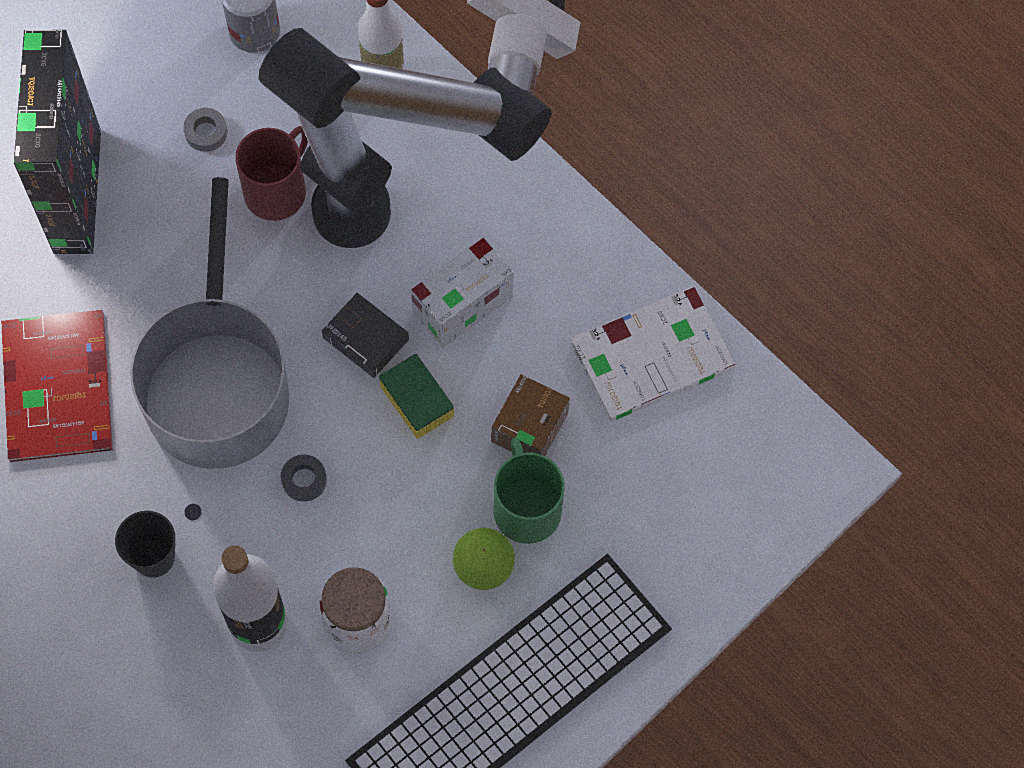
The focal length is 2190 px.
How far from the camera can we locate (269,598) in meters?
2.67

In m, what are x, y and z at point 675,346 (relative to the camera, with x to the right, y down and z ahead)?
(0.222, -0.051, 2.979)

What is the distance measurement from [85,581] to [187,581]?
133mm

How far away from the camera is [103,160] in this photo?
10.119ft

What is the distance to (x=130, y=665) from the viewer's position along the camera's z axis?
2.83 meters

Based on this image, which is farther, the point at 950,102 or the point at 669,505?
the point at 950,102

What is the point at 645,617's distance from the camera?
9.324ft

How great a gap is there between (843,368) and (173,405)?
1.44 m

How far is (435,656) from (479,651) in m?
0.06

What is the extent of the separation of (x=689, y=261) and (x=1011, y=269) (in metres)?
0.59

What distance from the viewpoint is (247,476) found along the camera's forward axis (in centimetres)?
292.1

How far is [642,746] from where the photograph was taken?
3.68 m

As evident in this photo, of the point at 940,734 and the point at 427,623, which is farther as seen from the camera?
the point at 940,734

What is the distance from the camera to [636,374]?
2.96 metres

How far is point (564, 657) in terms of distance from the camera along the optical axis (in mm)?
2822

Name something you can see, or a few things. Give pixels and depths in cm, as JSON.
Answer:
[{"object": "book", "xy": [56, 386], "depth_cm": 294.9}, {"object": "keyboard", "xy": [524, 678], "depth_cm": 281.1}]

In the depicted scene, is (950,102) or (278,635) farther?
(950,102)

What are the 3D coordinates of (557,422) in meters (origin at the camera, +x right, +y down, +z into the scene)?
(0.060, 0.051, 2.898)
